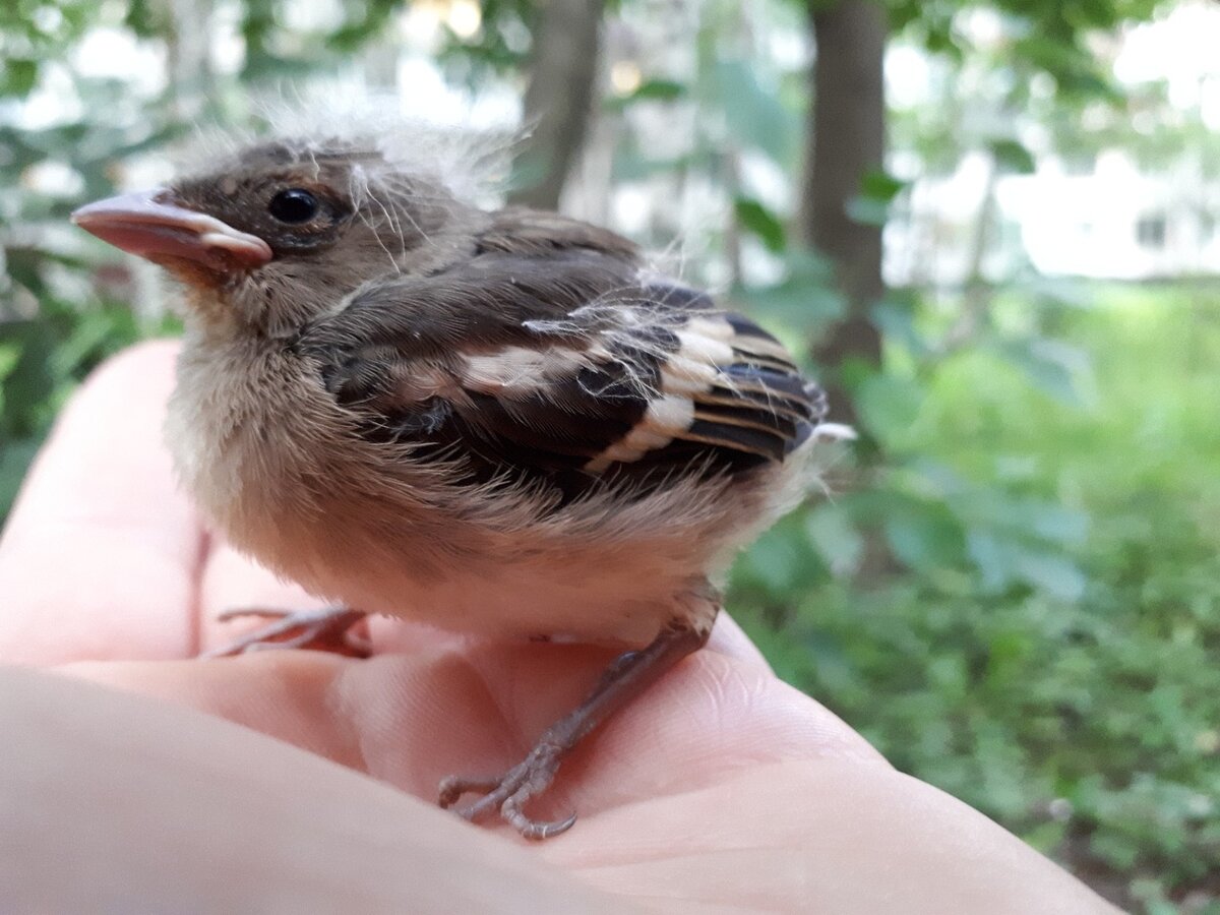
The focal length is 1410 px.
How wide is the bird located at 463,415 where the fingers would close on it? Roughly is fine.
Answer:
Roughly 4 cm.
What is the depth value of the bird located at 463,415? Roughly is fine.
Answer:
Roughly 12 cm.
